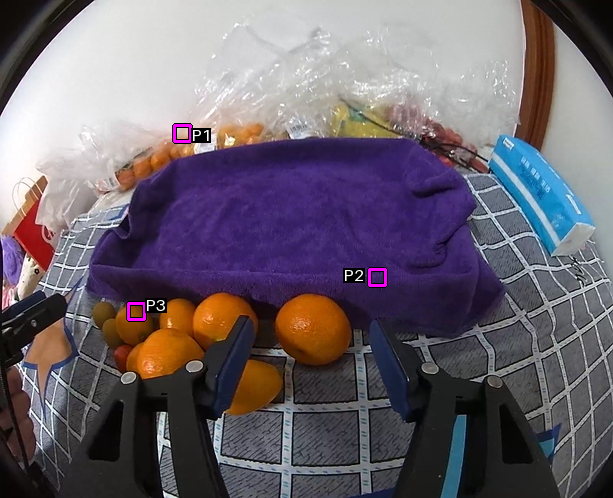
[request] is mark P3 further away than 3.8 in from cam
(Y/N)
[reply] Y
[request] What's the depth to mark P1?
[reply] The depth of mark P1 is 13.3 in.
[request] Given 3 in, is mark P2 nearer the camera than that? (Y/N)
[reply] N
